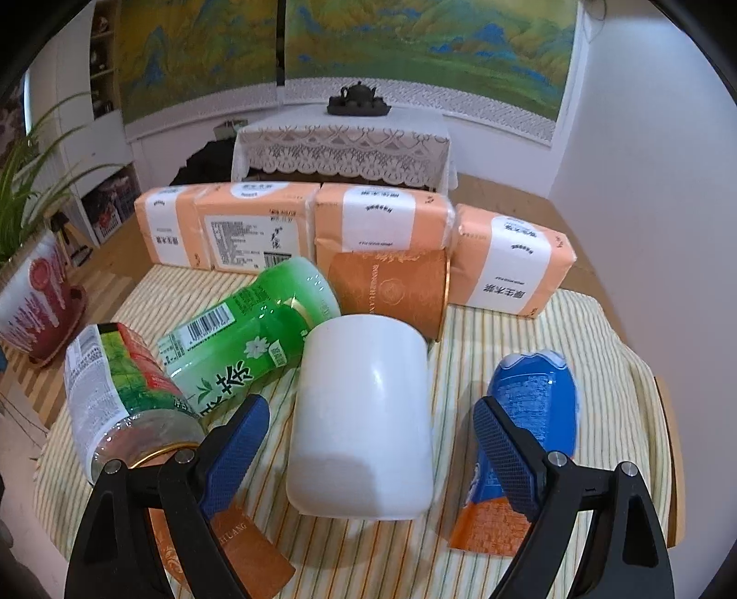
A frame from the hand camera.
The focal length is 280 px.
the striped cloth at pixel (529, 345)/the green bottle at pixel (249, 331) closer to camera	green bottle
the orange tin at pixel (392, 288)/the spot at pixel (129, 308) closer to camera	orange tin at pixel (392, 288)
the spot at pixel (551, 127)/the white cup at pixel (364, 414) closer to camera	white cup at pixel (364, 414)
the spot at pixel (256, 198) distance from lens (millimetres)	209
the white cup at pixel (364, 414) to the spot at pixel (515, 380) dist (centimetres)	9.4
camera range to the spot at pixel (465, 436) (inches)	7.1
